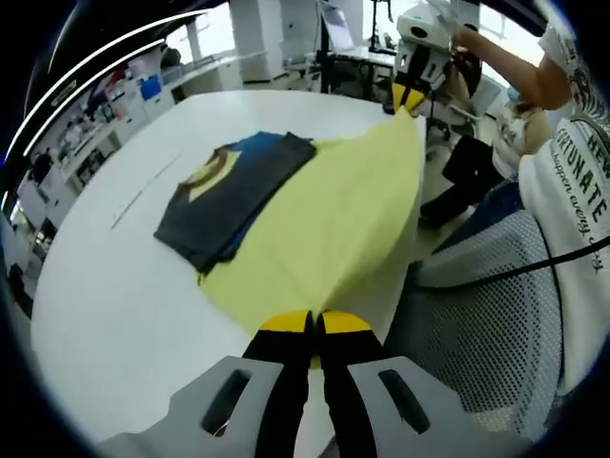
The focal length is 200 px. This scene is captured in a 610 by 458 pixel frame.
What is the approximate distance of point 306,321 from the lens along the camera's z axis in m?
0.097

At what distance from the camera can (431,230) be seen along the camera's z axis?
1.156 metres

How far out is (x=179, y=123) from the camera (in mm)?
576

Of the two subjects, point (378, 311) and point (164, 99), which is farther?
point (164, 99)

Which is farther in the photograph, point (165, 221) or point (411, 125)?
point (165, 221)

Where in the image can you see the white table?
(124,277)

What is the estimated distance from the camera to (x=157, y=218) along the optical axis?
30.2 cm

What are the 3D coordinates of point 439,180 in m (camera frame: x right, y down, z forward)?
(0.975, -0.336, 1.328)

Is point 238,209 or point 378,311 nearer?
point 378,311

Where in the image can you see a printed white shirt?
[572,172]

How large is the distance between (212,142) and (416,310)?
545 millimetres

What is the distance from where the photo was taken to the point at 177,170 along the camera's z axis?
0.385 metres

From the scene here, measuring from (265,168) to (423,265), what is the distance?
0.963 feet

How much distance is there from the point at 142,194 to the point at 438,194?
5.232ft

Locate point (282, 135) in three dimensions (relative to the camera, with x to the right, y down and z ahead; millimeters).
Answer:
(-69, -193, 412)

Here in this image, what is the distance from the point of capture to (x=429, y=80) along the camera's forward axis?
19.7 centimetres

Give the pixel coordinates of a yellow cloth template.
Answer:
[324, 219]

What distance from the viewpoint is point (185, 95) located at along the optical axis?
233.9 centimetres

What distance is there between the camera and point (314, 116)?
1.591ft

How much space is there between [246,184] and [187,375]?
301 mm
